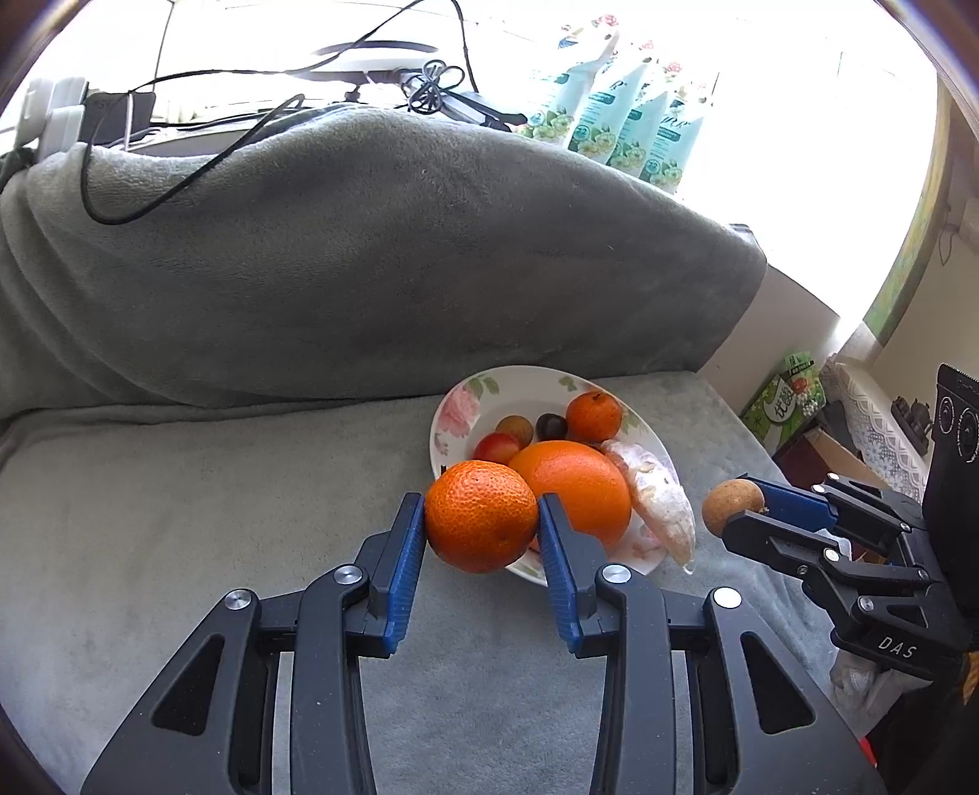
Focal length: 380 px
Q1. Would a finger opening of 0.01 meters be wide enough for the mandarin?
A1. No

Q2. Which direction, right or left, gets the floral plate @ [456, 416] over to the green packet?
A2. Right

Q3. Is the mandarin at a smaller or larger distance from the camera than the green packet? Say closer or farther.
A3. Closer

Q4. To bring the green packet to the mandarin, should the robot move it toward the left or the right side of the image?
A4. Left

